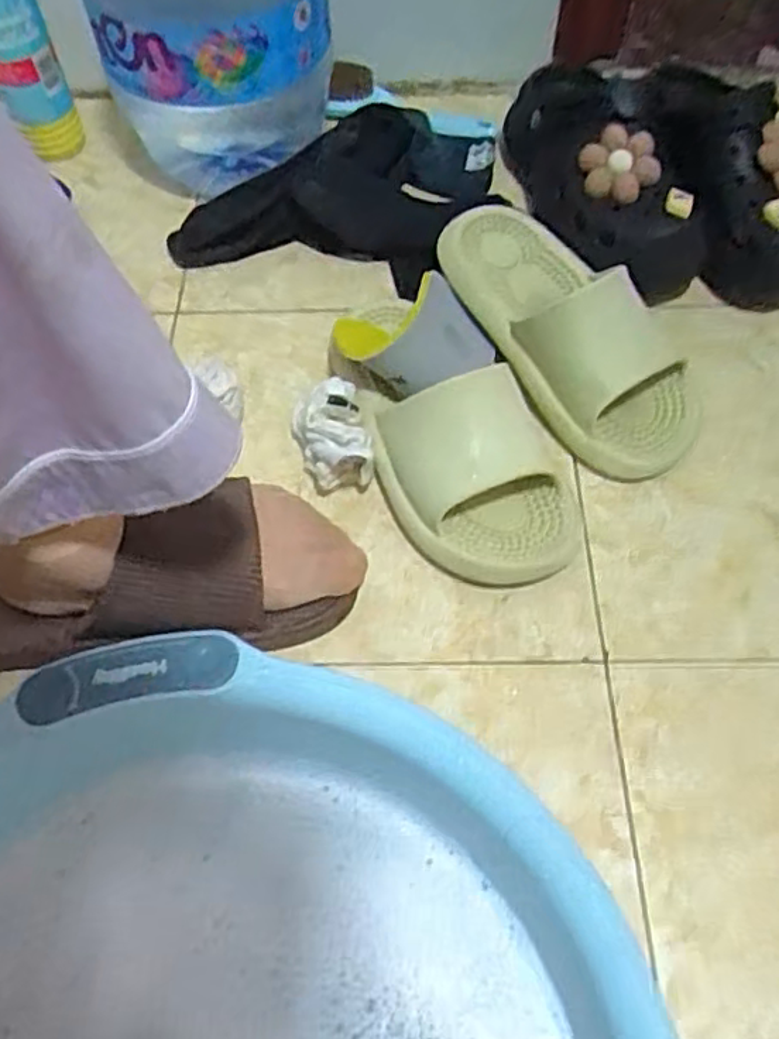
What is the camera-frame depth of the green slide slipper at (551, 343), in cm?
58.3
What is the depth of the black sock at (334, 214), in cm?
71.0
